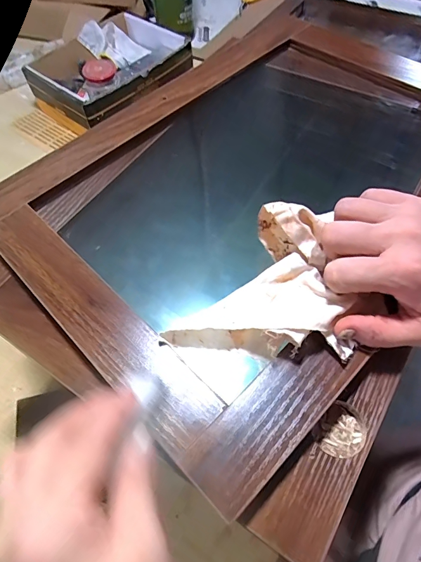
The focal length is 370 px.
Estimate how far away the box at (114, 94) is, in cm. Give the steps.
Endpoints: (48, 105), (175, 32)
Real size: about 33.1 cm
Size in pixels = sqrt((175 - 48)^2 + (105 - 32)^2) = 146 px
Distance = focal length * real size / size in pixels = 370 * 33.1 / 146 = 83.9 cm
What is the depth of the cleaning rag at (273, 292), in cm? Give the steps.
Endpoints: (161, 337), (385, 308)
Real size: about 15.3 cm
Size in pixels = sqrt((385 - 161)^2 + (337 - 308)^2) = 226 px
Distance = focal length * real size / size in pixels = 370 * 15.3 / 226 = 25.0 cm
